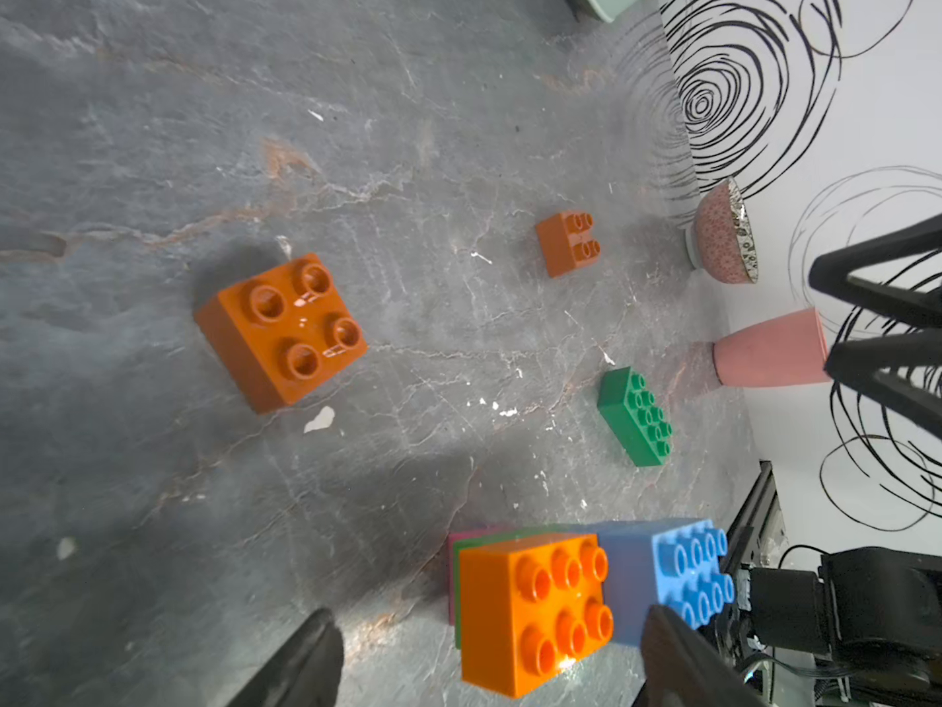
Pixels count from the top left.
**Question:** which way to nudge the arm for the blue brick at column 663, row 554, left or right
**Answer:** right

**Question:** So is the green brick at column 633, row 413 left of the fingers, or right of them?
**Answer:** right

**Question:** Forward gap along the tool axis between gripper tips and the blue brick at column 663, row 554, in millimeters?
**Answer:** 39 mm

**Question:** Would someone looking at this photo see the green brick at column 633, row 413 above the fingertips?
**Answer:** yes

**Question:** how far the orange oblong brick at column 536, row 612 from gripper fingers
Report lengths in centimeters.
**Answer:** 2.8 cm

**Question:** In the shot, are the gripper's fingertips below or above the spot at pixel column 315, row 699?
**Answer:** above

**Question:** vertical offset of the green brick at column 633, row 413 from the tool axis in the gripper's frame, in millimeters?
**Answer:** 63 mm down

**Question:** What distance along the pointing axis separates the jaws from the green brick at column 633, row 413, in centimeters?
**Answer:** 18.0 cm

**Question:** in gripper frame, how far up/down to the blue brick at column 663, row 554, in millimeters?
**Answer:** 25 mm down

